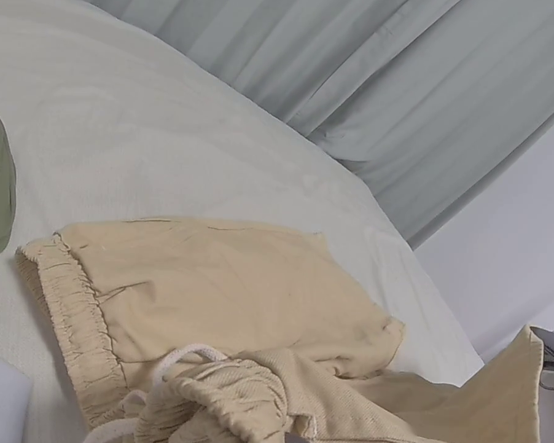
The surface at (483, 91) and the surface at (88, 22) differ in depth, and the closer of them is the surface at (88, 22).
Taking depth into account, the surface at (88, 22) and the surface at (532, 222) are 2.5 meters apart.
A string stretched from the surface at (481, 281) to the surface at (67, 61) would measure 2.4 meters.
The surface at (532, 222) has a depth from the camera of 1.8 meters.
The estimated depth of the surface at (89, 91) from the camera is 0.4 meters.
